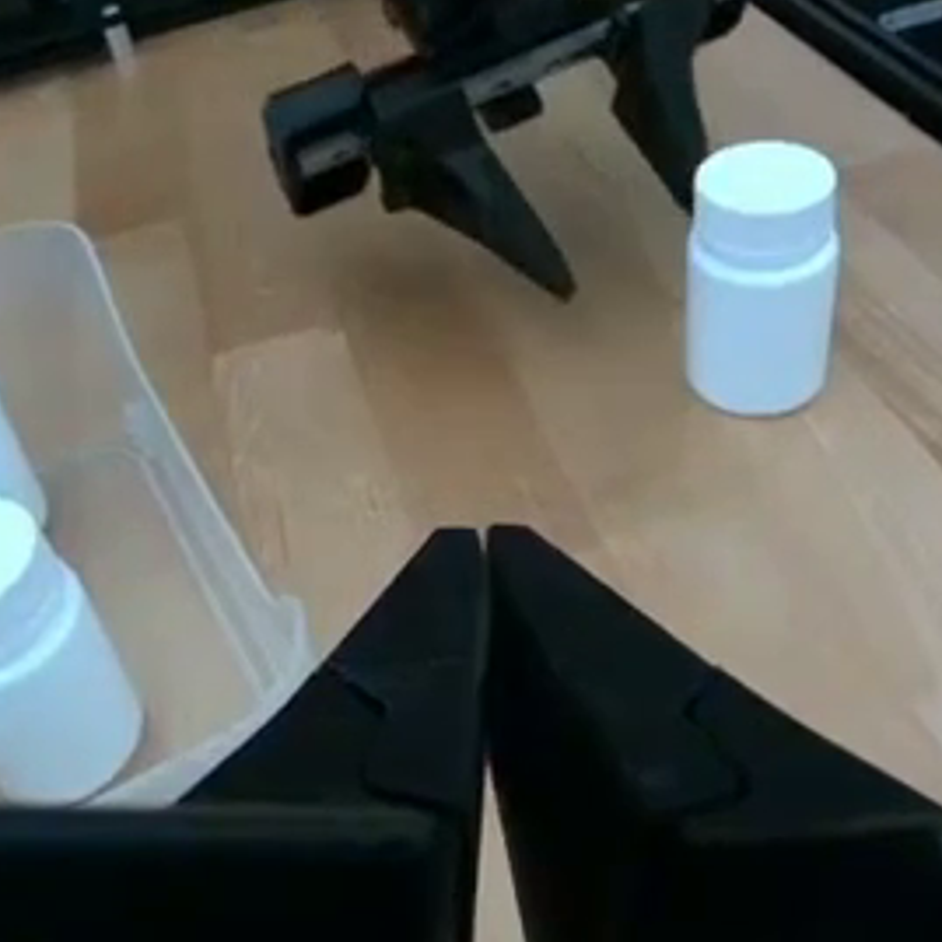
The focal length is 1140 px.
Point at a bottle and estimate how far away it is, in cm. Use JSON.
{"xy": [768, 239], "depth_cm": 29.4}
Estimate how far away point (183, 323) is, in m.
0.42
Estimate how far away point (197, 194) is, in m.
0.49
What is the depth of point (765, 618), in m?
0.28
